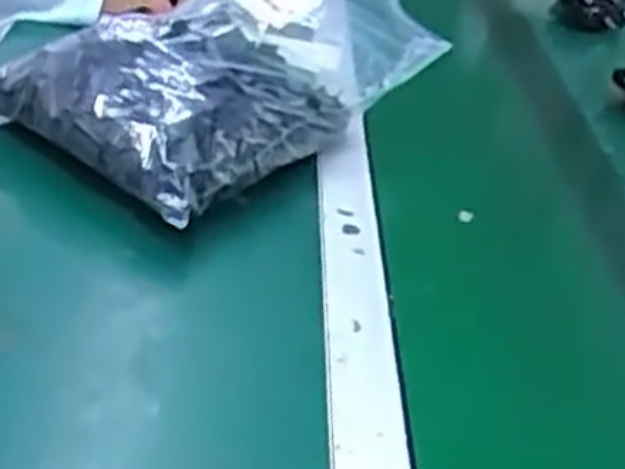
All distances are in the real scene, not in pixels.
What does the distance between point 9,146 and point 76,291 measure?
0.19 metres

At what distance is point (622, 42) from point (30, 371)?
3.139 feet

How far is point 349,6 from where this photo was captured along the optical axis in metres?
0.87

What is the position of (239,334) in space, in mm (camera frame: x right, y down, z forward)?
(-44, 61, 600)

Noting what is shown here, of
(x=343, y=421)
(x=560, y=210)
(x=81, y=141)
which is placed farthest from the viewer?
(x=560, y=210)

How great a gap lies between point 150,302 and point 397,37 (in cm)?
39.3

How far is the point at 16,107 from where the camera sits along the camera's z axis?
737 mm

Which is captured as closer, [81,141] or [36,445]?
[36,445]

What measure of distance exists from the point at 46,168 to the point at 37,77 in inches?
2.68

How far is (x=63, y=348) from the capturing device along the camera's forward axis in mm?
559

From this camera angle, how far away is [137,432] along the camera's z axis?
0.52m

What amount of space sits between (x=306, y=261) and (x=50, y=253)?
17.4 centimetres

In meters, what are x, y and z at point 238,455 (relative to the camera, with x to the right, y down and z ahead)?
(-0.039, 0.115, 0.513)

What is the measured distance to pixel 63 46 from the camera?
0.74 metres

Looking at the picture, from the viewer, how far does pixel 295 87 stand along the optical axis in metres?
0.78

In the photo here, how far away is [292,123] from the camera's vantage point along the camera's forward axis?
74.8cm

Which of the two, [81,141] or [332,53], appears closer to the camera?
[81,141]

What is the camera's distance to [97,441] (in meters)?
0.50

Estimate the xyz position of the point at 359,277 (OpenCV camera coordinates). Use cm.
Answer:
(3.1, 2.9, 67.3)

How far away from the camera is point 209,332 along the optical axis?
0.59m

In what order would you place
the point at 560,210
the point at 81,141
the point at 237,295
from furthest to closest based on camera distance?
the point at 560,210 > the point at 81,141 > the point at 237,295

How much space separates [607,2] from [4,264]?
888mm

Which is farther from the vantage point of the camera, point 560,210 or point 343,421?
point 560,210
